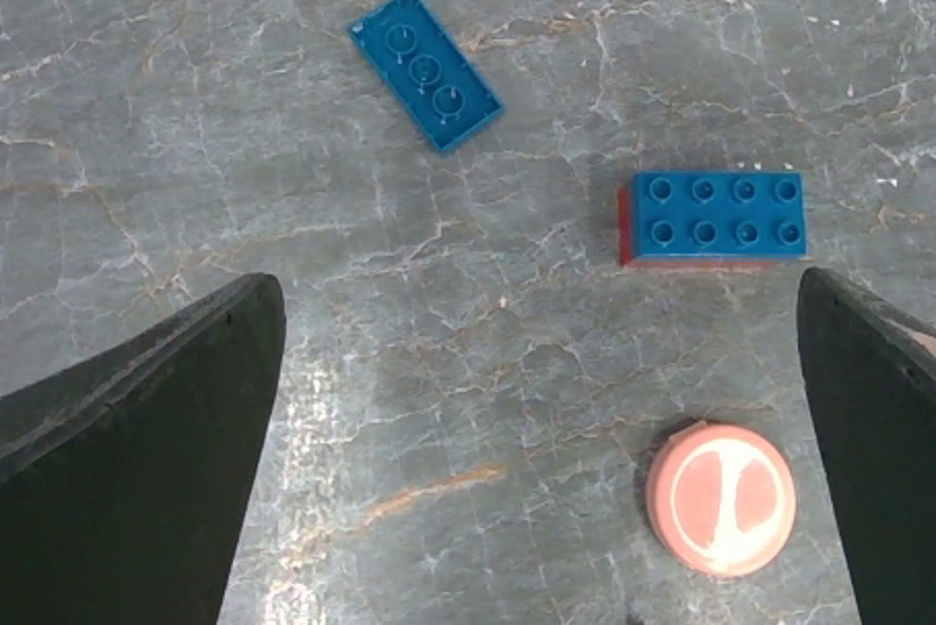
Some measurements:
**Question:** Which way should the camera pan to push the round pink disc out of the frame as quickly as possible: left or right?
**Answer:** Left.

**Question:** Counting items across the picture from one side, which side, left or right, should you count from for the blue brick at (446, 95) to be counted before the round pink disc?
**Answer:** Left.

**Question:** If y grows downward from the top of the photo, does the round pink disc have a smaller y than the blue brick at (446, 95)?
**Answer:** No.

